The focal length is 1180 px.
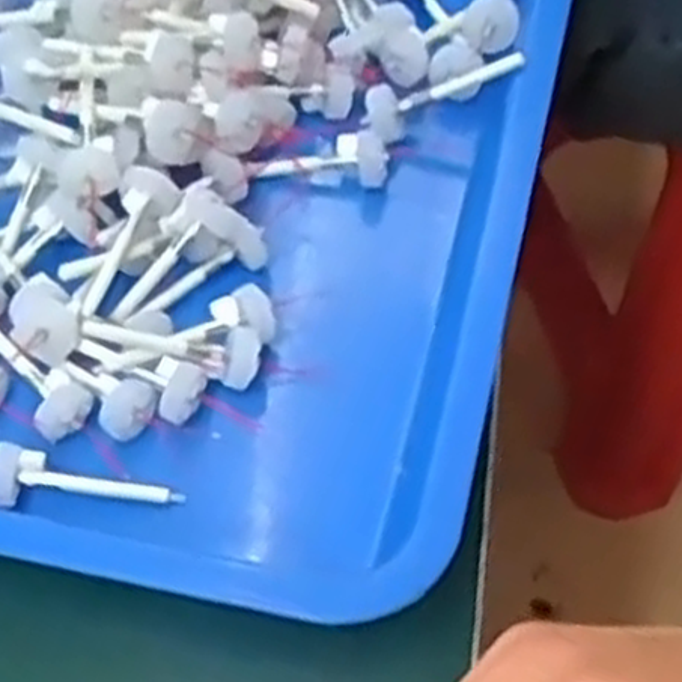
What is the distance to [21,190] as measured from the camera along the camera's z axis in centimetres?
42.2

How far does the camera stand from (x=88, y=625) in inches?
14.09

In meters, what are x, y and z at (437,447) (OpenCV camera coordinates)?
(0.031, 0.035, 0.380)

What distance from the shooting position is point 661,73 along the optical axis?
767 millimetres

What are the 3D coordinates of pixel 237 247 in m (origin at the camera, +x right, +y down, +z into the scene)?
(-0.037, -0.032, 0.421)

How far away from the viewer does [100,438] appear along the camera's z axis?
15.12 inches

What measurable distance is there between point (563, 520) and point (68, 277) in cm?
85.7

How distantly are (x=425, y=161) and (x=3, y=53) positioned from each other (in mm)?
164

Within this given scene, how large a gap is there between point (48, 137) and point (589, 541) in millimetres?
873

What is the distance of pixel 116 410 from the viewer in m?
0.384

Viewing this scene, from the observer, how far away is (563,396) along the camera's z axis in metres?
1.159

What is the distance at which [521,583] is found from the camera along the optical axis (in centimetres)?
116.0

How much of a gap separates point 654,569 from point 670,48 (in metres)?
0.584

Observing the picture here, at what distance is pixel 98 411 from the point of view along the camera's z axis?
0.385 metres

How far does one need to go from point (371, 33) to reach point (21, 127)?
13.6cm

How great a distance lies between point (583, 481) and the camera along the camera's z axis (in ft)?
3.819

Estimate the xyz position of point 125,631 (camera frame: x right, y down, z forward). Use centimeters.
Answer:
(-6.7, 9.0, 35.7)
